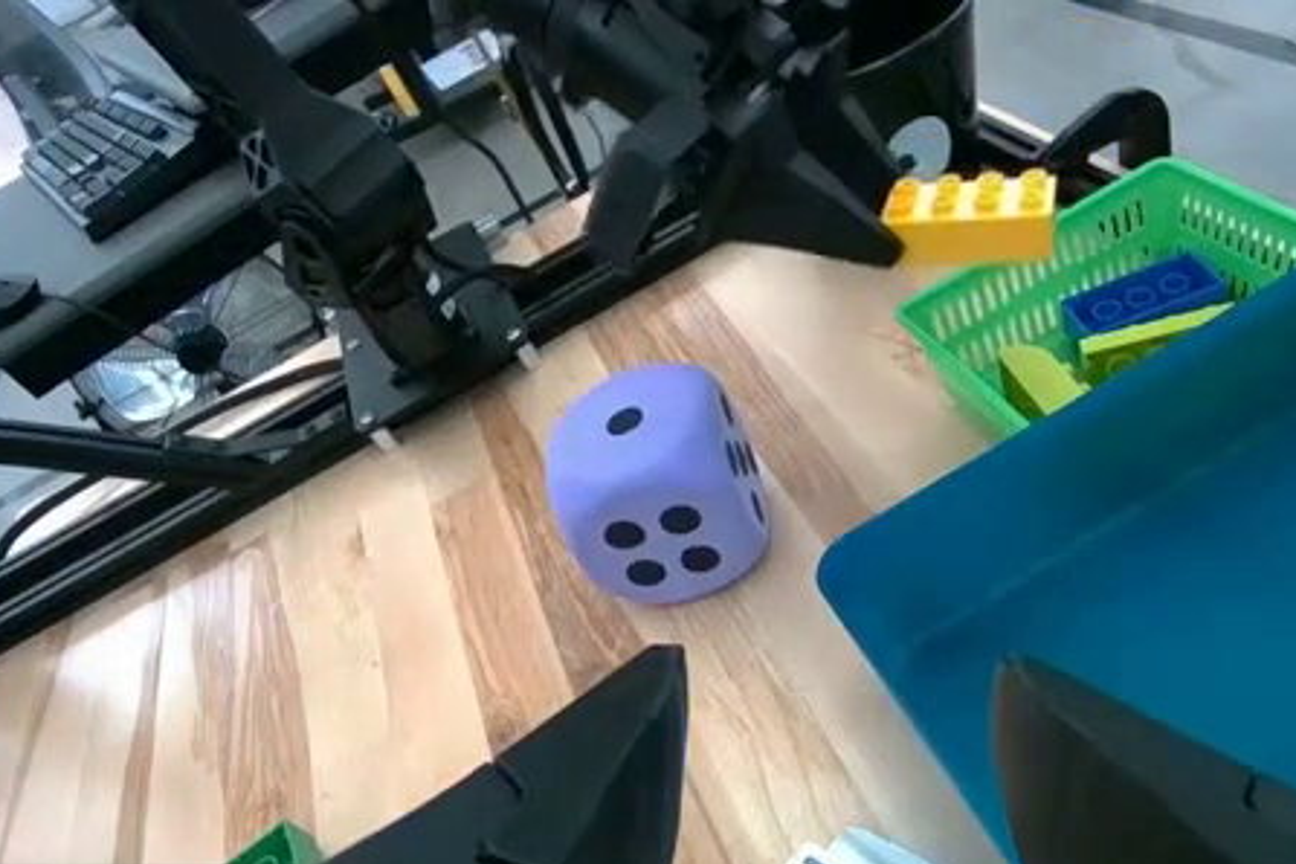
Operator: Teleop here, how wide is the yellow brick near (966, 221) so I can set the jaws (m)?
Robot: 0.033 metres
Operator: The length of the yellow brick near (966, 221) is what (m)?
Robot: 0.064 metres
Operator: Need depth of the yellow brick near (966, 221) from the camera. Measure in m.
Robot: 0.349 metres
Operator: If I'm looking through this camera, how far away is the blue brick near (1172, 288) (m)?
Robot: 0.428 metres
